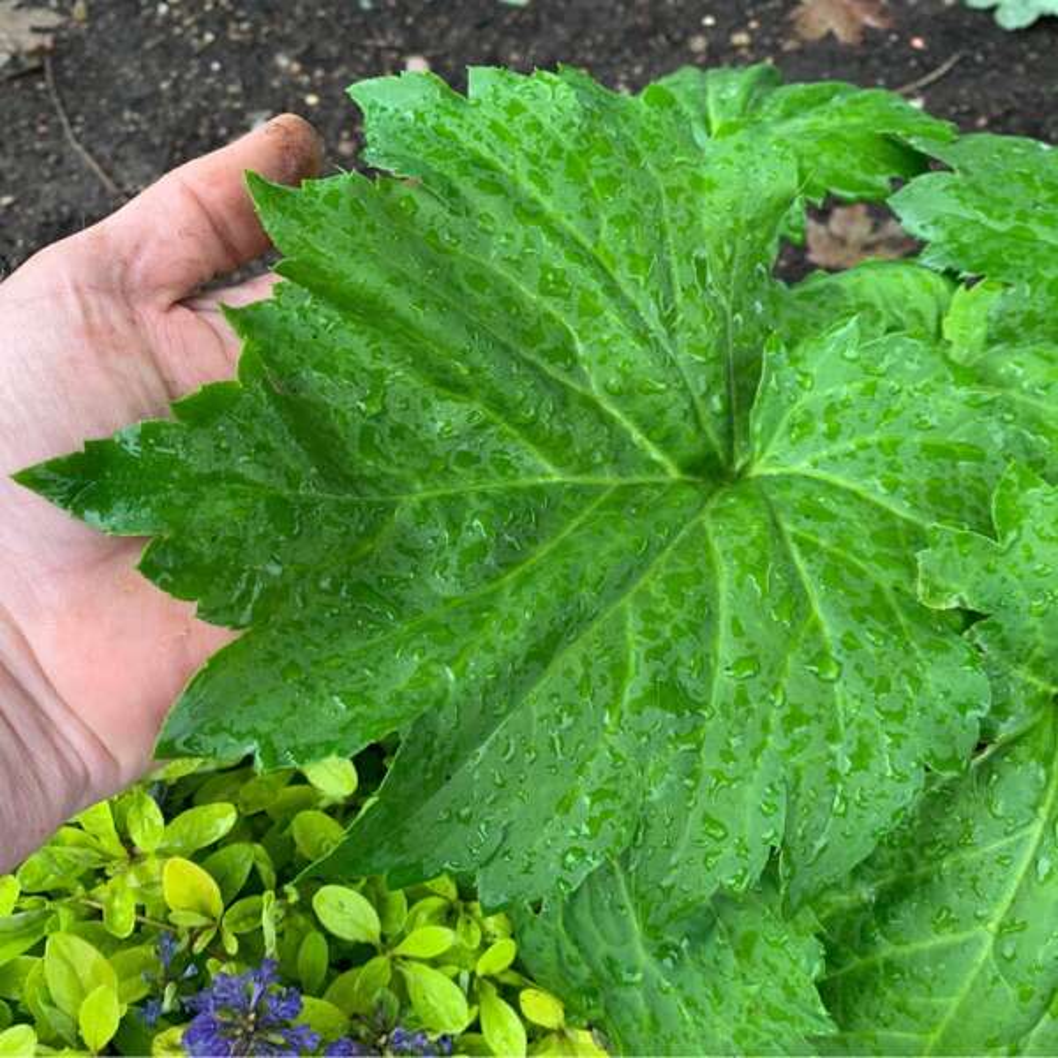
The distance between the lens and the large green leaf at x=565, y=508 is 52 centimetres.
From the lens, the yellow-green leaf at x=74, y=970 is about 59 centimetres away.
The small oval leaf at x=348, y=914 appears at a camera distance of 61 centimetres.
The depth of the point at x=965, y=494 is 52 centimetres.
